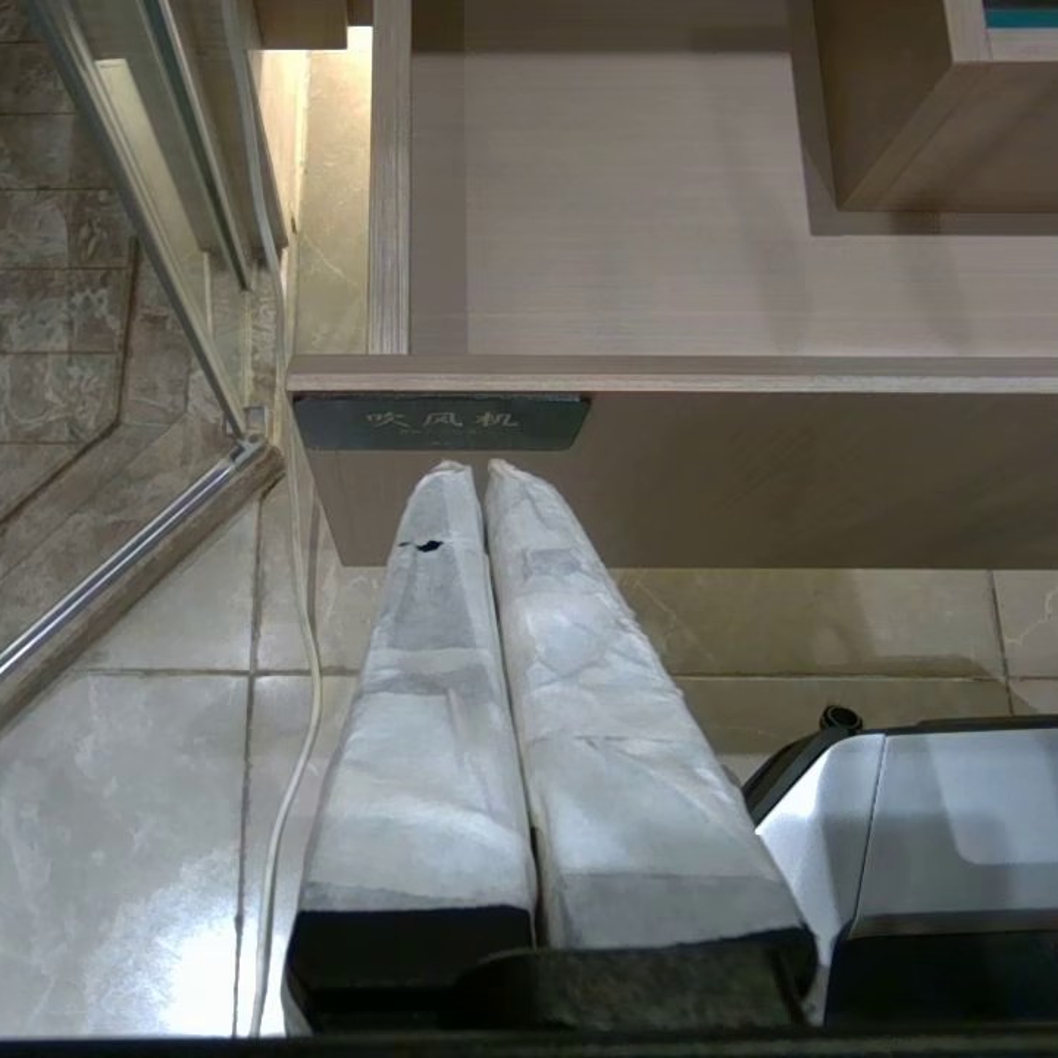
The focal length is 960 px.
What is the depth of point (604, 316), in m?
0.500
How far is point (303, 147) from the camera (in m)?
0.797
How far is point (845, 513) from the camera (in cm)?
37.5
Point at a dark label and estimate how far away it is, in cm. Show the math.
Pixel: (365, 420)
Opposite edges: (297, 422), (582, 422)
Apparent size = 582 − 297 = 285 px
Real size ≈ 9.2 cm
Distance from the camera = focal length × real size / apparent size = 960 × 9.2 / 285 = 31.0 cm
